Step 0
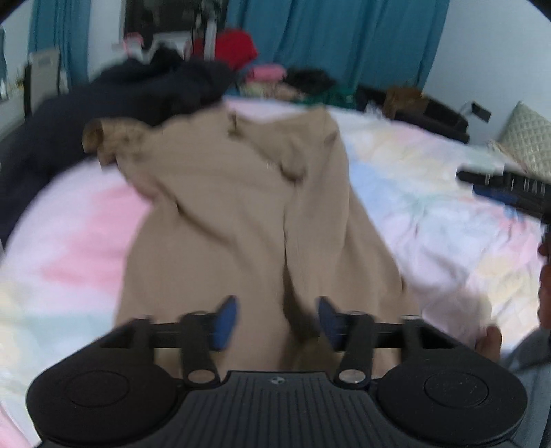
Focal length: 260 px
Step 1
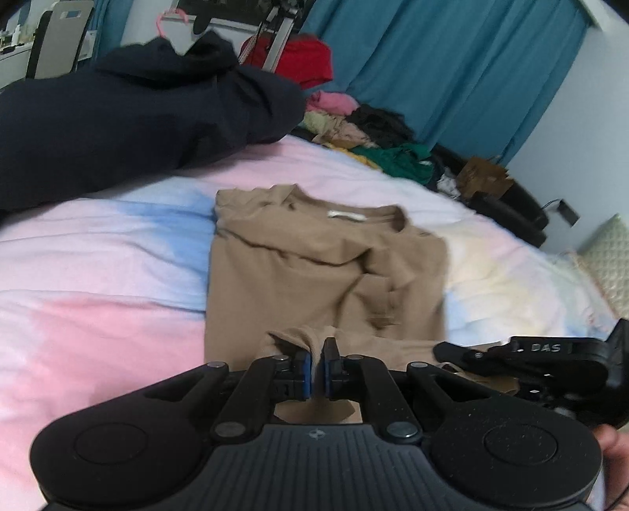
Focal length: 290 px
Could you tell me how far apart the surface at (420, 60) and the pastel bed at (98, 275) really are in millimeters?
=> 1718 mm.
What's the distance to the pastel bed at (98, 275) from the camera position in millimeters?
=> 232 mm.
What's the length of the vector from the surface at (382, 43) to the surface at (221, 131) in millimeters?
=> 1379 mm.
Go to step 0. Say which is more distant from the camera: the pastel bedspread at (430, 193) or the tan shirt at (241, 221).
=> The pastel bedspread.
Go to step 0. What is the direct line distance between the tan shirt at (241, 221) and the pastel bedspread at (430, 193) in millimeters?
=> 491 mm.
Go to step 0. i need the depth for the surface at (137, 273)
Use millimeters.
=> 257 mm.
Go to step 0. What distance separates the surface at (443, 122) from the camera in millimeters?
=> 1407 mm.
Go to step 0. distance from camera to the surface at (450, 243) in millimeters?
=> 417 mm.
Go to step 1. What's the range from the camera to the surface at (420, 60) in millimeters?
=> 1209 mm.
